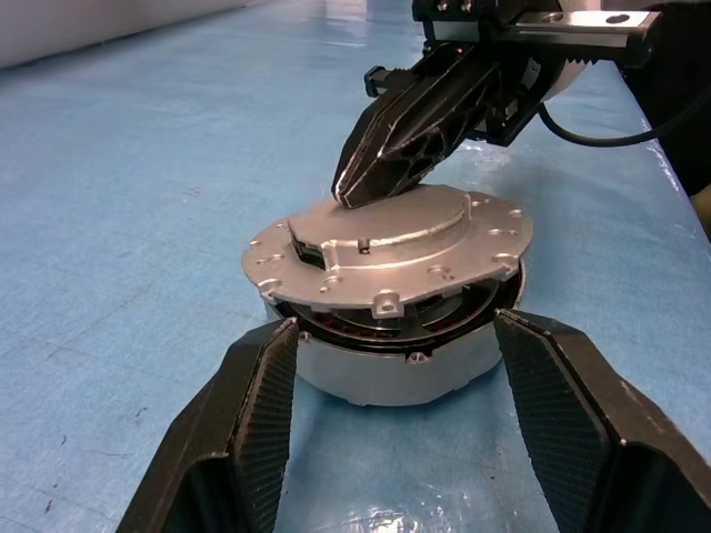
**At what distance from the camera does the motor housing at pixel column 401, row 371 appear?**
It's 12.9 cm away.

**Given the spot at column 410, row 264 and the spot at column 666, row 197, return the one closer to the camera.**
Closer: the spot at column 410, row 264

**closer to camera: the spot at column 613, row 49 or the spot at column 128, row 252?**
The spot at column 613, row 49, by the look of it.

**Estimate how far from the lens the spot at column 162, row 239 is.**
About 22.3 cm.

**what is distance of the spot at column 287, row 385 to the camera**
It's about 9.9 cm away.

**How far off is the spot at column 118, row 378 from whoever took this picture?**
Approximately 15.7 cm.

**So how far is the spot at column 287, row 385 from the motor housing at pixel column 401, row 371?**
I get 4.1 cm.

